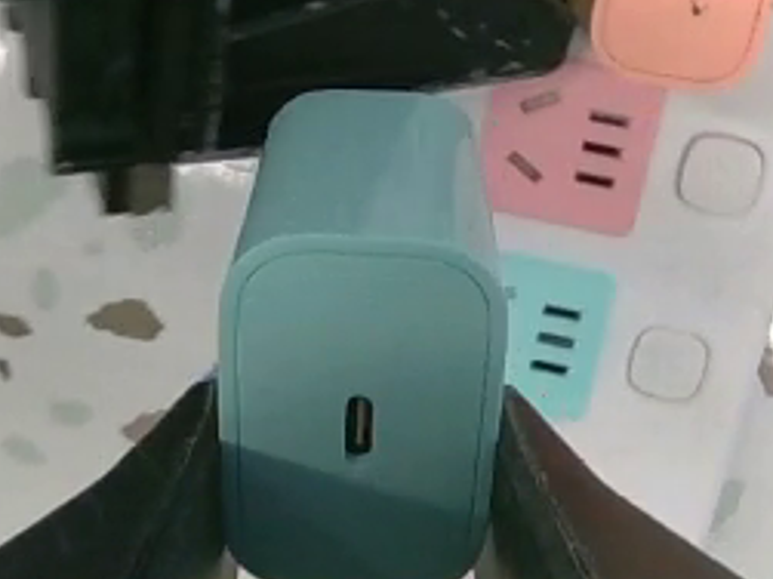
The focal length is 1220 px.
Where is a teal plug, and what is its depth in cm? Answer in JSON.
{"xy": [361, 294], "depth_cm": 11.3}
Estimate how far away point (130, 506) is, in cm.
10.2
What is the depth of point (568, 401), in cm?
26.1
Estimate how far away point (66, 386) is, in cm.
31.3
